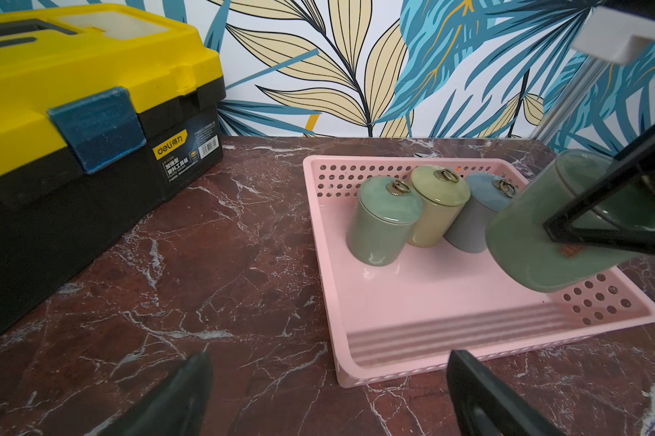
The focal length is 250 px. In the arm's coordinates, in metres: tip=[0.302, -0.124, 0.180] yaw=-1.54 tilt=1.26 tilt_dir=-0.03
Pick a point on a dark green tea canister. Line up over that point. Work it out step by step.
Dark green tea canister: at (531, 238)
Spot straight below the gripper: (294, 431)
Offset right in the picture ≈ 0.166 m
Offset up in the picture ≈ 0.097 m
Picture right, in the arm's axes = (cos(yaw), sin(yaw)) = (cos(-1.54), sin(-1.54)) = (0.031, -1.000)
Picture up, in the arm's axes = (-sin(yaw), cos(yaw)) = (1.000, 0.031)
Move = offset right × picture right + offset up × picture up = 0.166 × (0.031, -1.000) + 0.097 × (1.000, 0.031) = (0.102, -0.163) m
Target = tip + move = (0.302, -0.124) + (0.102, -0.163) = (0.404, -0.287) m
Length of the move = √(0.102² + (-0.163)²) = 0.192 m
Lined up to begin with (within 0.02 m)? 0.192 ≥ 0.02, so no
